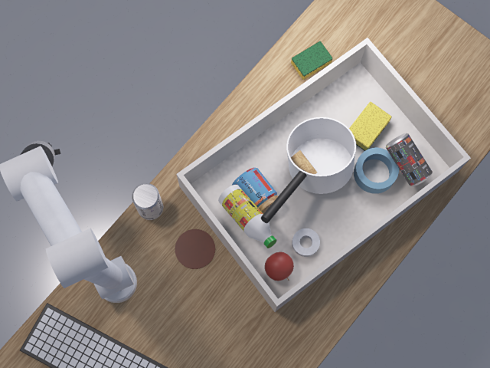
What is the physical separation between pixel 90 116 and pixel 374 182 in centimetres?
121.7

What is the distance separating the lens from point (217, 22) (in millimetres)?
3007

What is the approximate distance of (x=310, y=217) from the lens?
2.11 metres

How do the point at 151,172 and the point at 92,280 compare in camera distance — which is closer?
the point at 92,280

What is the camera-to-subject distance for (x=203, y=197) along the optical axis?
6.951 feet

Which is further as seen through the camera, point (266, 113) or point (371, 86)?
point (371, 86)

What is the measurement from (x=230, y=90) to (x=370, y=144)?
926 millimetres

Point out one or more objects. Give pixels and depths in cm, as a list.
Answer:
- jar (256,188): 203.9 cm

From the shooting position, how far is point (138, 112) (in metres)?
2.91

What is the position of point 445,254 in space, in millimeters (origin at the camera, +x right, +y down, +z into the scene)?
(675, 239, 2793)

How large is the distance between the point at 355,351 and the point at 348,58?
105.5cm

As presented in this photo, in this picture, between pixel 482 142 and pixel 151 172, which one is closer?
pixel 482 142

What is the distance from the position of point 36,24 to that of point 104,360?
1.48 m

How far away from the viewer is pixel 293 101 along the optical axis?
83.07 inches

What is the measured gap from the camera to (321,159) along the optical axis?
83.68 inches

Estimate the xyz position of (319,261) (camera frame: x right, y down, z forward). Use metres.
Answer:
(0.187, 0.195, 2.078)

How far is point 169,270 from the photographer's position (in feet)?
6.80

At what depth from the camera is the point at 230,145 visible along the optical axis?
6.782 ft
